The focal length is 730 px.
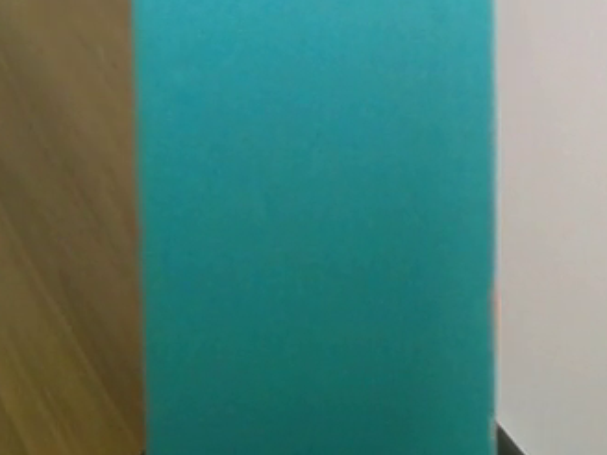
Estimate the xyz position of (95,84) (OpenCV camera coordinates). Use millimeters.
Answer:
(-161, -111, 557)

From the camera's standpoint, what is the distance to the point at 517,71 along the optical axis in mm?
576

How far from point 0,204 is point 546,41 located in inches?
16.38

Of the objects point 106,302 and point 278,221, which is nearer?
point 278,221

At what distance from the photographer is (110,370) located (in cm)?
39.6

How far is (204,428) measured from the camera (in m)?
0.053

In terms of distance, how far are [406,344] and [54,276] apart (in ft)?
1.270

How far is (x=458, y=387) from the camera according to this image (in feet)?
0.172

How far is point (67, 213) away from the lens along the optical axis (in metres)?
0.448

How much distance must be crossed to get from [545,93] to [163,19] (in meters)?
0.567

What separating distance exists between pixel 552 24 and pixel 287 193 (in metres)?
0.566

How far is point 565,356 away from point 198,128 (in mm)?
602

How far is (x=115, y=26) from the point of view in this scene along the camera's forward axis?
2.075 feet

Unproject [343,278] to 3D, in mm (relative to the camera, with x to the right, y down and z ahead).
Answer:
(3, 3, 51)

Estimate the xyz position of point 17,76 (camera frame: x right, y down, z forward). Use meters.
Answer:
(-0.198, -0.104, 0.497)

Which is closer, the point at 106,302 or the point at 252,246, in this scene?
the point at 252,246

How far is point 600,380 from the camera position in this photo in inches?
23.09

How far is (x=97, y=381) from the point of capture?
385mm

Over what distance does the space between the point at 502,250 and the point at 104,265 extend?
331 millimetres

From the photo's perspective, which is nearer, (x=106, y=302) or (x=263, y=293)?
(x=263, y=293)

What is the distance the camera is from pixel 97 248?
44.6 centimetres
